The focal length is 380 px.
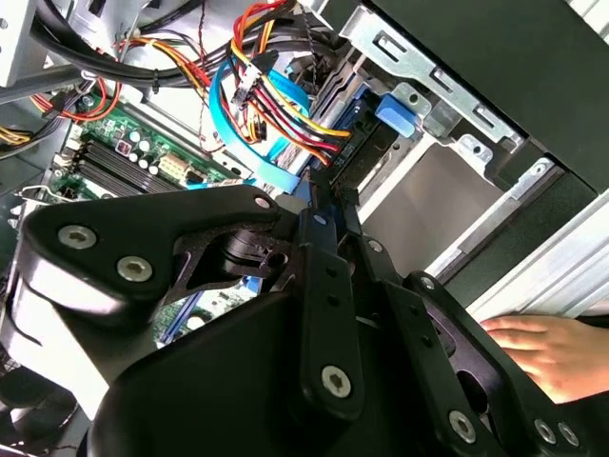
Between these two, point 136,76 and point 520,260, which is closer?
point 520,260

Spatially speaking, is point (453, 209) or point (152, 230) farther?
point (453, 209)

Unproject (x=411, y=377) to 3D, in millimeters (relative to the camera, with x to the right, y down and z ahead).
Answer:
(22, 31, 76)

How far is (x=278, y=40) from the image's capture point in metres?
0.22

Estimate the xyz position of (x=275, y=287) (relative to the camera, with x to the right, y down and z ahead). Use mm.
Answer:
(-8, 18, 111)

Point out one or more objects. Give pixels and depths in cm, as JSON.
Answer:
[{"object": "disk", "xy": [374, 149], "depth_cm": 16.4}]

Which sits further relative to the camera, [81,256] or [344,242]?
[344,242]

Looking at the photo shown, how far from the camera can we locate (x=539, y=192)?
15.2 centimetres

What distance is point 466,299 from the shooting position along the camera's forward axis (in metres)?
0.18

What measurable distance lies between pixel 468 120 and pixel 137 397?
0.14 meters

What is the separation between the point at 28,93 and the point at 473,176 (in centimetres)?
25.8

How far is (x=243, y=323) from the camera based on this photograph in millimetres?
77

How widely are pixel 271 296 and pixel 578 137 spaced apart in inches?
5.18

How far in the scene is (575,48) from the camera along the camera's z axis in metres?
0.13

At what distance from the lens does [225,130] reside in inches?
5.84

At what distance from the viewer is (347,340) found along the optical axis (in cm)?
7.4

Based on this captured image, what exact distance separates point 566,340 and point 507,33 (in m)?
0.37

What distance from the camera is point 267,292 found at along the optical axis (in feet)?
0.30
